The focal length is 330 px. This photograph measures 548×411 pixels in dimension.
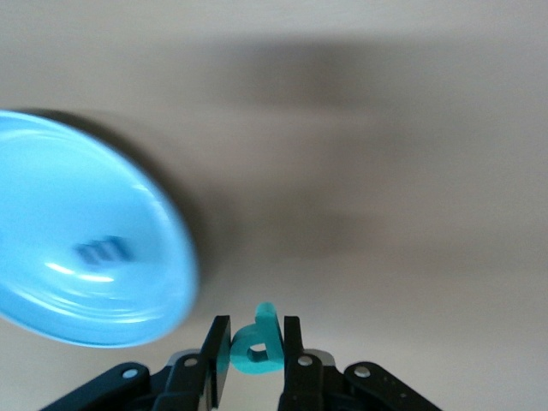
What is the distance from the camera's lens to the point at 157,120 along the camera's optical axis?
20.2 cm

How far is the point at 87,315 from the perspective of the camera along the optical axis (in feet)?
0.914

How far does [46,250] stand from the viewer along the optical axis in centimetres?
25.4

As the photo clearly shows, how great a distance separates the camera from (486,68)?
0.560ft

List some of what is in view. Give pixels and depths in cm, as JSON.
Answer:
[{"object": "blue plate", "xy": [77, 214], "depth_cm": 23.5}]

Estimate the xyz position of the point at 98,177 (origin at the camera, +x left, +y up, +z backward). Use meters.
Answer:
(0.117, 0.021, -0.217)

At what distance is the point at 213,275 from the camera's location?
259 mm

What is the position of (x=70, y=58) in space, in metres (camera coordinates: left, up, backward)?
(0.118, 0.086, -0.189)

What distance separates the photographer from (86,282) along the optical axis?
0.876ft

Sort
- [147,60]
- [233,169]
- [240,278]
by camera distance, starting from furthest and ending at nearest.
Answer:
[240,278] → [233,169] → [147,60]

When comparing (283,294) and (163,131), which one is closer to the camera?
(163,131)

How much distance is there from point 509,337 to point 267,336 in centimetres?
22.5

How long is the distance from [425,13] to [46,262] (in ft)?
1.005

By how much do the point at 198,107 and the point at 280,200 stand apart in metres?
0.078

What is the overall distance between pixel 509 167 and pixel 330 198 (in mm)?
107

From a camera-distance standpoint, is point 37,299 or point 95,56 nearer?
point 95,56

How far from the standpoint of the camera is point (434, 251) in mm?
229

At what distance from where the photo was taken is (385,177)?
0.206m
